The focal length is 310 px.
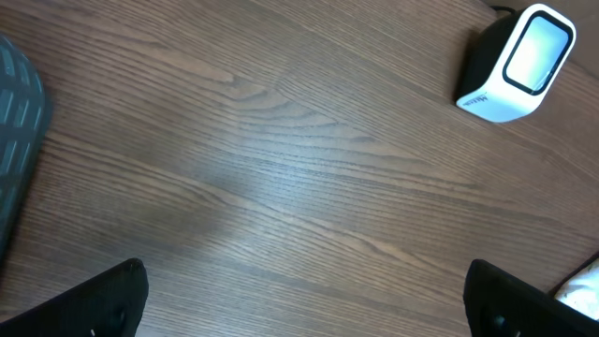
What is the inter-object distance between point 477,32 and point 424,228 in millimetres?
299

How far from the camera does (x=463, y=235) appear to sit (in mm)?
427

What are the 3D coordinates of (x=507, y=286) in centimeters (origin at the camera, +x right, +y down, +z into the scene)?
(5.2, 3.0, 7.6)

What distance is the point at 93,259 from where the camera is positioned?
0.294m

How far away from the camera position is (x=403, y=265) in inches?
15.64

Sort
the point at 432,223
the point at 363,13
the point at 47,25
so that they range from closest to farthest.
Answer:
the point at 47,25
the point at 363,13
the point at 432,223

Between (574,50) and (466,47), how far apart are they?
0.197m

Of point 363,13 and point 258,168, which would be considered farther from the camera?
point 363,13

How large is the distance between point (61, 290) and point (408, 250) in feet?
1.268

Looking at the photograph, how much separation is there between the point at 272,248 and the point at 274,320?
0.271 ft

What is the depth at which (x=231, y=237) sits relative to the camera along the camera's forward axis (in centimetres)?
33.3

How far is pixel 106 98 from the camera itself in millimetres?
300

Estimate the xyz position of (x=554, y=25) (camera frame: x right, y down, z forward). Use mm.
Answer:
(303, -173, 362)

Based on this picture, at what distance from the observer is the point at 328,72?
0.371m

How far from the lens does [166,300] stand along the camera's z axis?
1.027 feet

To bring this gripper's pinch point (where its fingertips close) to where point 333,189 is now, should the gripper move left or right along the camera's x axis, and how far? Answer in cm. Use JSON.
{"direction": "right", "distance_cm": 3.8}

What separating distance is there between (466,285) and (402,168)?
0.321 m

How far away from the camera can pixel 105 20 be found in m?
0.301

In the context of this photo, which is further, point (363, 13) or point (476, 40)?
point (476, 40)

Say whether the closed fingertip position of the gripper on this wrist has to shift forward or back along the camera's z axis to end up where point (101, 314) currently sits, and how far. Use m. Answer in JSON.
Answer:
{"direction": "back", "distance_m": 0.019}

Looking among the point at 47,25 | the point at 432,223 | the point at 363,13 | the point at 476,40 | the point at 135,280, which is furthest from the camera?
the point at 476,40

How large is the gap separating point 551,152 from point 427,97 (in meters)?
0.250

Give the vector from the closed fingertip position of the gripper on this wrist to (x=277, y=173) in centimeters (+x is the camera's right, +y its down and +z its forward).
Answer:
(-2.8, -2.9, 25.4)

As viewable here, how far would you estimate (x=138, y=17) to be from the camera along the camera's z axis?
0.310m

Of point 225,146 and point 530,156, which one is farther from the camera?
point 530,156

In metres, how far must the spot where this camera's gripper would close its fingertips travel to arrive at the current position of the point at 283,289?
0.276

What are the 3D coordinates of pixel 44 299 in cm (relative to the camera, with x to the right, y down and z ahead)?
(-24.3, 12.2, 28.3)
